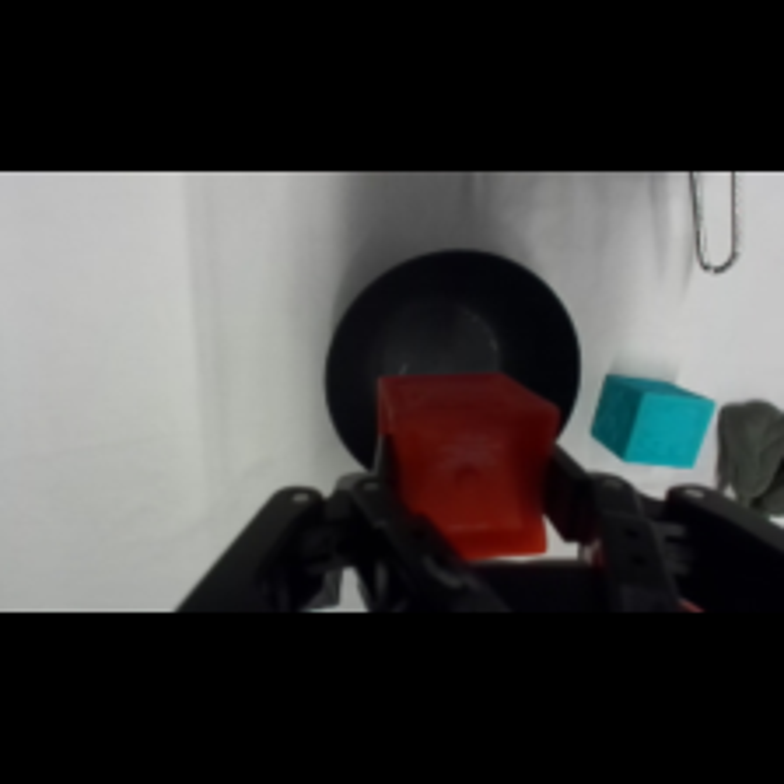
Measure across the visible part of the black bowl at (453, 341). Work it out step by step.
Physical size ≈ 16.7 cm
Edges: (328, 373), (568, 322)
Apparent size = √((568 - 328)² + (373 - 322)²) = 245 px
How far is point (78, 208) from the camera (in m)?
0.307
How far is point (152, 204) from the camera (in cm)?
30.8
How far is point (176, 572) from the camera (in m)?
0.395
